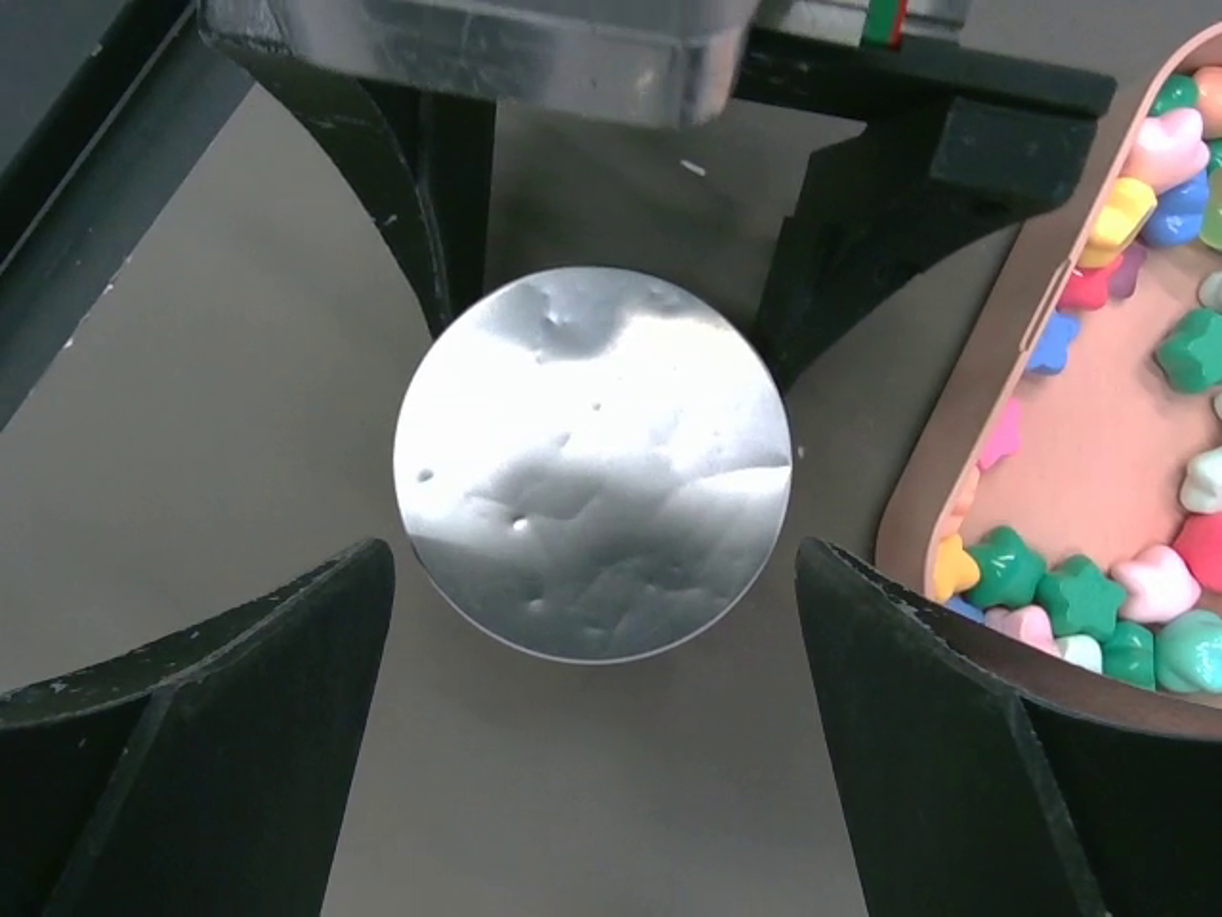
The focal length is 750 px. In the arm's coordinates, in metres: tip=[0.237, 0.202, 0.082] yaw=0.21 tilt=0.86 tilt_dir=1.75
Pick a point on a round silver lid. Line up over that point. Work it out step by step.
Round silver lid: pixel (596, 459)
Going straight down, the gripper lands at: (591, 564)
Offset right in the image: about 0.001 m
Offset up in the image: about 0.021 m
Image right, in the arm's axes = (cos(yaw), sin(yaw)) = (cos(0.21), sin(0.21)) = (0.978, 0.208)
Image up, in the arm's axes = (-sin(yaw), cos(yaw)) = (-0.208, 0.978)
Move = offset right * image right + offset up * image up = 0.001 * (0.978, 0.208) + 0.021 * (-0.208, 0.978) = (-0.003, 0.021) m
New position = tip + move = (0.237, 0.202) + (-0.003, 0.021) = (0.234, 0.223) m
Distance to move = sqrt((-0.003)^2 + 0.021^2) = 0.021 m
Lined up to begin with (within 0.02 m)? 0.021 >= 0.02, so no
